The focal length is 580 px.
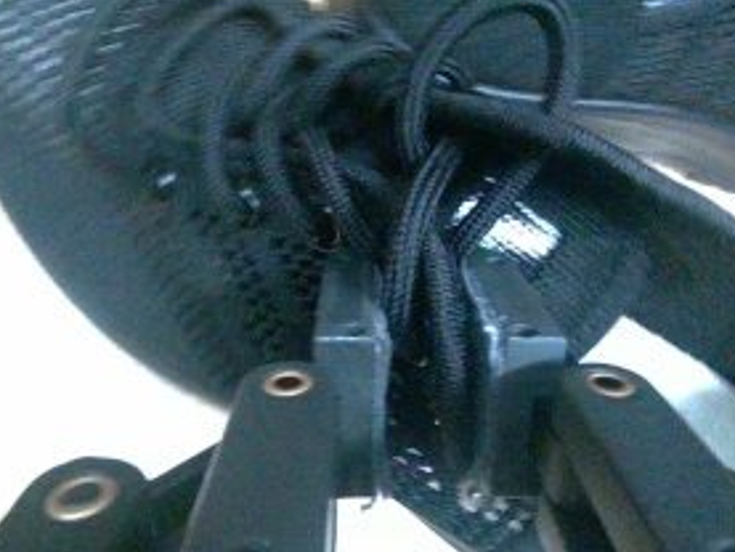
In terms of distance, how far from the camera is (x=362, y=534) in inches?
6.59

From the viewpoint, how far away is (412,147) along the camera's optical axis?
10.2 cm

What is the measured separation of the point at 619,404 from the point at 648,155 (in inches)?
5.83

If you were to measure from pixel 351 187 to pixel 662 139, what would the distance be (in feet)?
0.407

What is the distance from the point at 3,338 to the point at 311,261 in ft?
0.365

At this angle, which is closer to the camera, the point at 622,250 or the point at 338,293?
the point at 338,293

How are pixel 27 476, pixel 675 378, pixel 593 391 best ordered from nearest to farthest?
pixel 593 391 < pixel 27 476 < pixel 675 378

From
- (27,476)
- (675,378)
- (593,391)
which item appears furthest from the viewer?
(675,378)

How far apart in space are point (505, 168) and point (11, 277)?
148 mm

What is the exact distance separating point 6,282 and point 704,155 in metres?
0.223

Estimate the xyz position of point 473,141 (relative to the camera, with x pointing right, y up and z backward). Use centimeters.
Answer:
(1.9, 2.4, -10.4)

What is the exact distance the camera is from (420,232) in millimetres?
96

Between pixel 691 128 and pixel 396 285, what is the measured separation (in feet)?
0.430

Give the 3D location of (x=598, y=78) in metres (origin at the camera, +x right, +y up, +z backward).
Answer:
(0.063, 0.054, -0.157)

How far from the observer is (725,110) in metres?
0.166

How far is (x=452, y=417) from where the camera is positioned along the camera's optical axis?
0.090 meters

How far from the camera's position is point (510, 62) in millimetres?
142

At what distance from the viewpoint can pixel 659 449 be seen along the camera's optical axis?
0.062 metres

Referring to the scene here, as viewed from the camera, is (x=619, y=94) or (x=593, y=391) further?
(x=619, y=94)

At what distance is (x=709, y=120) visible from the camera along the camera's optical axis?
0.170m

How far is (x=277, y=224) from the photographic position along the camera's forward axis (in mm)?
113

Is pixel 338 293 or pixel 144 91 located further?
pixel 144 91

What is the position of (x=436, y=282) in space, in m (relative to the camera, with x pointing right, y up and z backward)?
(0.011, -0.001, -0.093)
